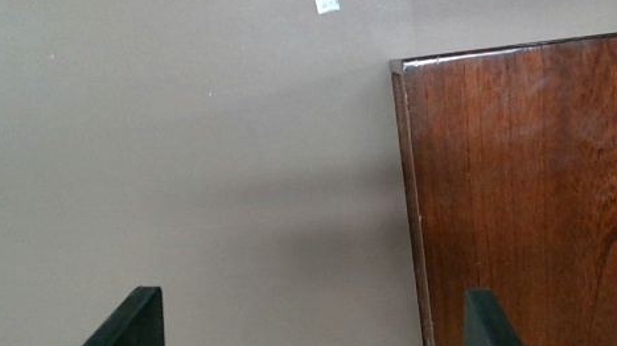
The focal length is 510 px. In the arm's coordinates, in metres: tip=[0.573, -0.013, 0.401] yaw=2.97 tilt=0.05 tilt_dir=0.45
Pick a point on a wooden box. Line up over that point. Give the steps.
Wooden box: at (588, 213)
Spot straight below the gripper: (354, 125)
Offset right in the picture: about 0.172 m
Offset up in the picture: about -0.035 m
Picture right, in the arm's axes = (cos(yaw), sin(yaw)) = (cos(2.97), sin(2.97)) = (-0.985, 0.171)
Picture up, in the arm's axes = (-sin(yaw), cos(yaw)) = (-0.171, -0.985)
Move = offset right * picture right + offset up * picture up = 0.172 * (-0.985, 0.171) + (-0.035) * (-0.171, -0.985) = (-0.163, 0.064) m
New position = tip + move = (0.573, -0.013) + (-0.163, 0.064) = (0.410, 0.051) m
Distance to move = sqrt((-0.163)^2 + 0.064^2) = 0.175 m
Lined up before the move (within 0.02 m)? 0.175 >= 0.02, so no
